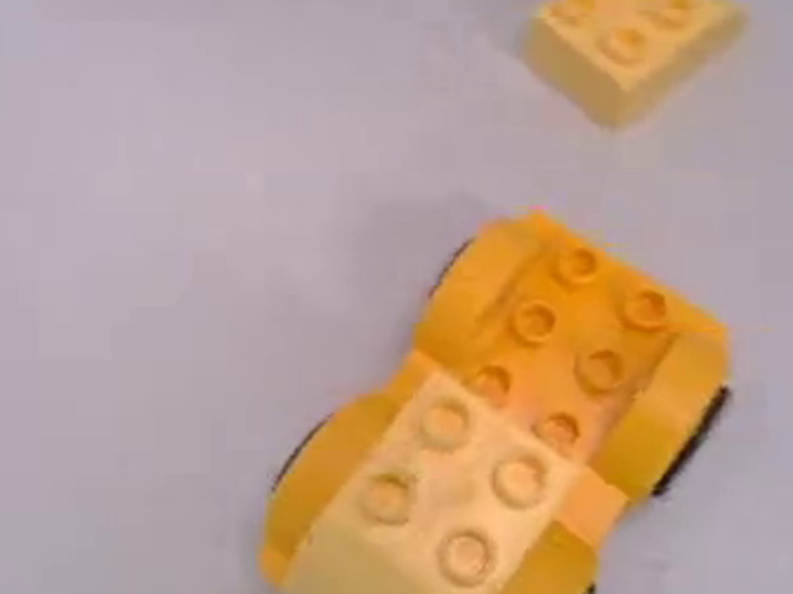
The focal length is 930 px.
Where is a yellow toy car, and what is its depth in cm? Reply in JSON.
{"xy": [444, 482], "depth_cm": 15.9}
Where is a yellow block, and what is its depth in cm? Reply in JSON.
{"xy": [633, 38], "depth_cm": 22.0}
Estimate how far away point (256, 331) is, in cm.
21.5
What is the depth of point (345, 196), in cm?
22.9
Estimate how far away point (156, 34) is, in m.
0.256
